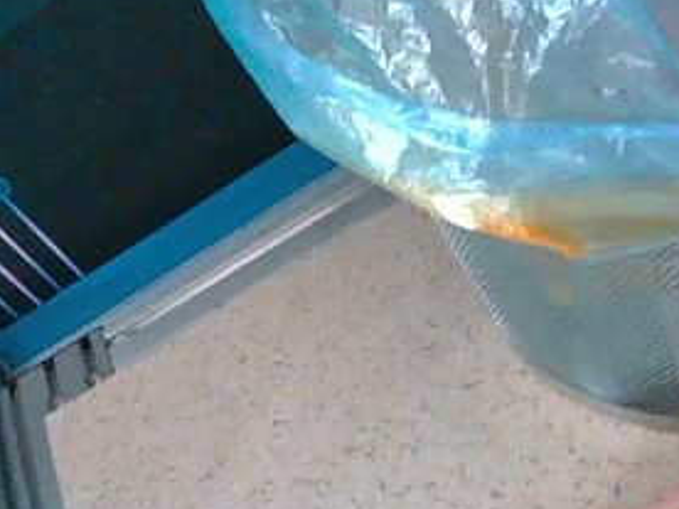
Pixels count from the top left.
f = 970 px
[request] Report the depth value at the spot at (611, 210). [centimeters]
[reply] Approximately 25.4 centimeters
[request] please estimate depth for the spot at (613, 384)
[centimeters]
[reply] Approximately 40.6 centimeters
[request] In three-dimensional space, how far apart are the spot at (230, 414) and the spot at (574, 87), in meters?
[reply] Approximately 0.336 meters
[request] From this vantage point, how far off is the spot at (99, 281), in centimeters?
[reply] Approximately 64.3 centimeters
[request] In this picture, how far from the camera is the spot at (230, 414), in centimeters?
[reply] Approximately 52.1 centimeters
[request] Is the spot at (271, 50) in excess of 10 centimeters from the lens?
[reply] Yes
